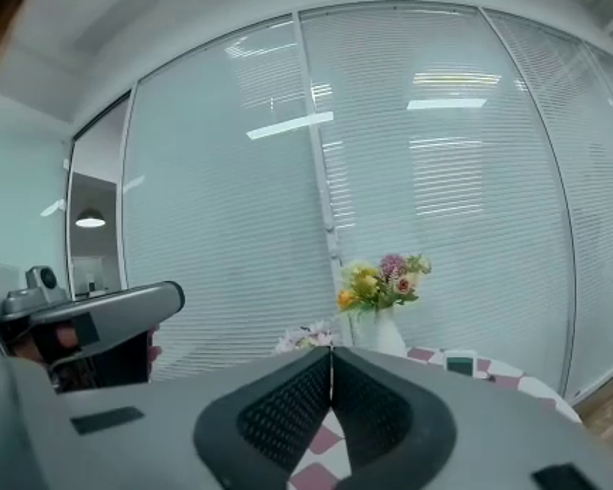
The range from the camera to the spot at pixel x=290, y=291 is 0.788 metres.
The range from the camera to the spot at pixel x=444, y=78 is 0.635 metres.
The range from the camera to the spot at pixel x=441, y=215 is 0.659 metres.
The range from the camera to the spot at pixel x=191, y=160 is 0.873 metres.
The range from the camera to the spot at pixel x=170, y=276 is 0.905 metres.
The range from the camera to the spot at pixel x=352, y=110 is 0.721 metres.
